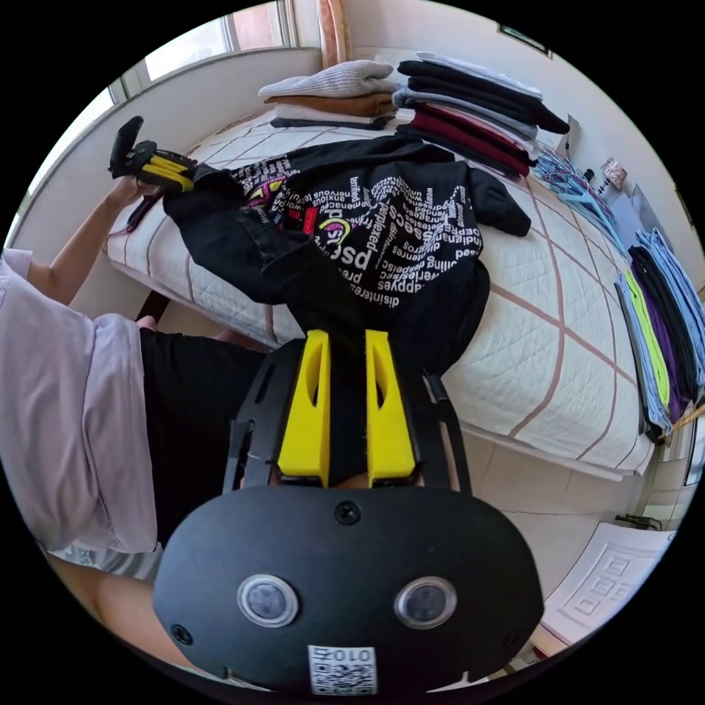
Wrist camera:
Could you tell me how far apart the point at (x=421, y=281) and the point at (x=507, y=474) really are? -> Around 90cm, point to point.
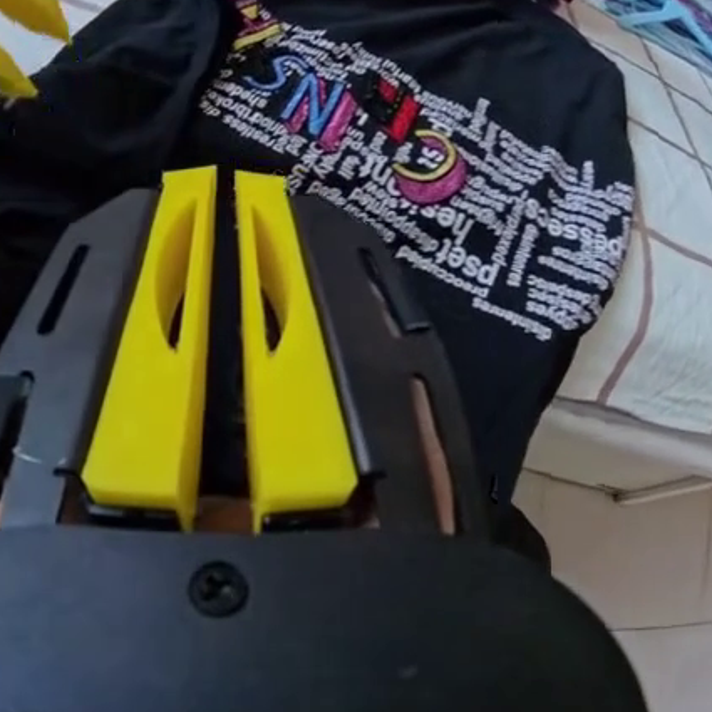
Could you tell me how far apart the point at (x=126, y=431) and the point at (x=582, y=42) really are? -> Around 66cm, point to point.
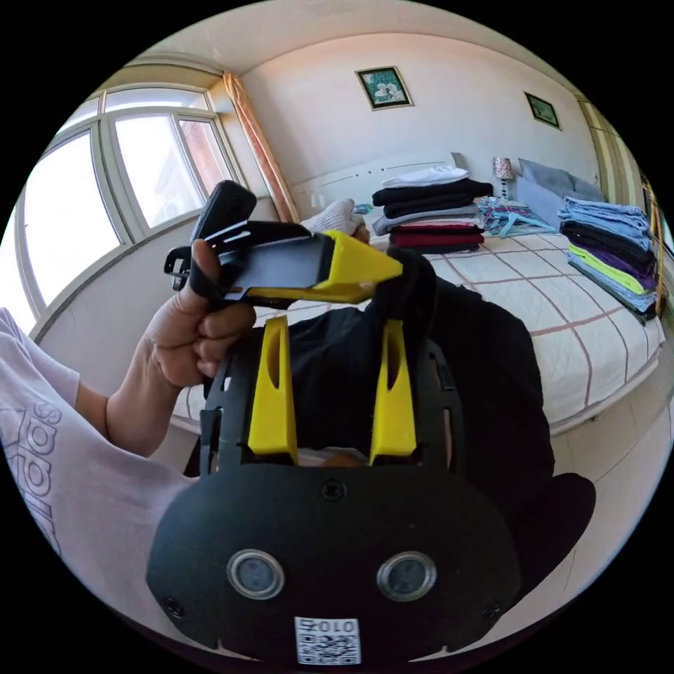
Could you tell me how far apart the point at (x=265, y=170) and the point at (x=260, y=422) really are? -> Around 216cm, point to point.
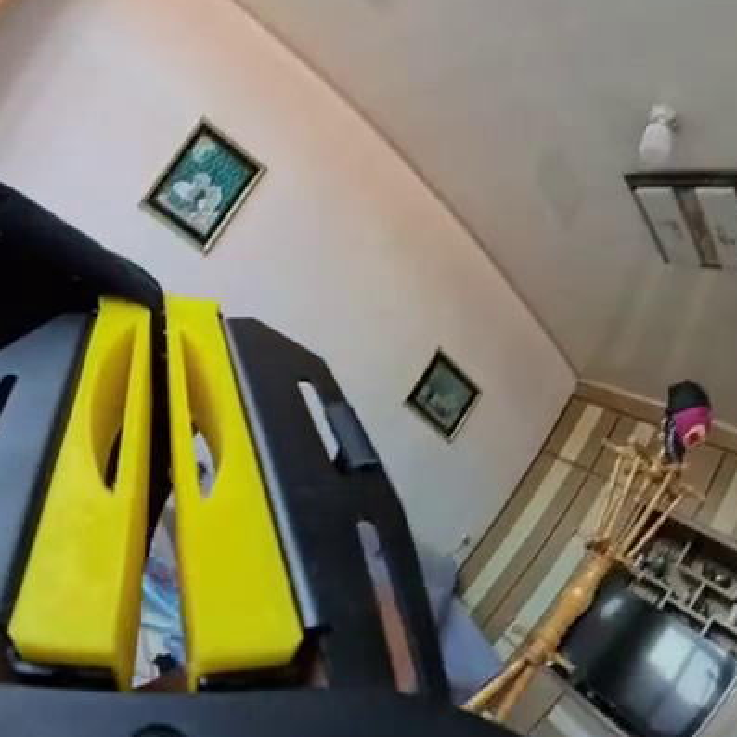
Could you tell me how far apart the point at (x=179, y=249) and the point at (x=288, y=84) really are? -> Around 105cm, point to point.
